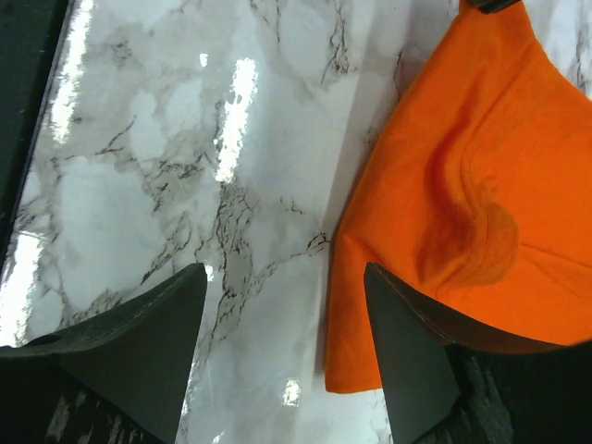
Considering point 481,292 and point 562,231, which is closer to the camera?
point 481,292

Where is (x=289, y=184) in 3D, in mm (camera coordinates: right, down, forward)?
(-5, -19, 174)

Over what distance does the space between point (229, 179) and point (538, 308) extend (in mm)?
225

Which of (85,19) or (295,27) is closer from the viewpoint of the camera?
(85,19)

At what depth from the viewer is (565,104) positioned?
238 mm

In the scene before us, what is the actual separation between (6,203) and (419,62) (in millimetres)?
206

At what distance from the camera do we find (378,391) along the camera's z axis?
0.201 meters

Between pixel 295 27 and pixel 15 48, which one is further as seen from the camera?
pixel 295 27

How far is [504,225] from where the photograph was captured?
6.64 inches

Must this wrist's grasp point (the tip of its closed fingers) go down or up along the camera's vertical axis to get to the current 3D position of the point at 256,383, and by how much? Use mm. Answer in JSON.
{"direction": "down", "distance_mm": 56}

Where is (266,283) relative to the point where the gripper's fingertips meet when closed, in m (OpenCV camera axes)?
(-0.009, 0.008, 0.023)

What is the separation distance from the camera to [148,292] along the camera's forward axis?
0.364 ft

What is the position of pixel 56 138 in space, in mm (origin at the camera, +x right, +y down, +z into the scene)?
(-91, -32, 136)

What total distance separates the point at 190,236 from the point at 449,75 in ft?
0.466

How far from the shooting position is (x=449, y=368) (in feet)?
0.219

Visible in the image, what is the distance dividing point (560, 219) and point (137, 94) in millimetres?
273

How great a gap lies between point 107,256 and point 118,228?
12 millimetres

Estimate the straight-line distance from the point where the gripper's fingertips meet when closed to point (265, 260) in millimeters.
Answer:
24

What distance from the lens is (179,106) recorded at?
15.3 cm

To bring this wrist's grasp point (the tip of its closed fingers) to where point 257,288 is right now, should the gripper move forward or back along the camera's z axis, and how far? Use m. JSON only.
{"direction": "forward", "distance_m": 0.021}

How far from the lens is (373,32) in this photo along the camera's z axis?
7.47 inches

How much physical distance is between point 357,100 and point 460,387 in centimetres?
15.6

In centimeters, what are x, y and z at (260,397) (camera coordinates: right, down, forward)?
(-1.8, 8.3, 17.3)

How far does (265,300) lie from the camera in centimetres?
17.2

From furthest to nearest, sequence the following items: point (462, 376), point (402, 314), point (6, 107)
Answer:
point (6, 107)
point (402, 314)
point (462, 376)

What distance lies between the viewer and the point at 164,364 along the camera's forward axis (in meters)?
0.102

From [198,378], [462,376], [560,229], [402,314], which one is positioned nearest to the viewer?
[462,376]
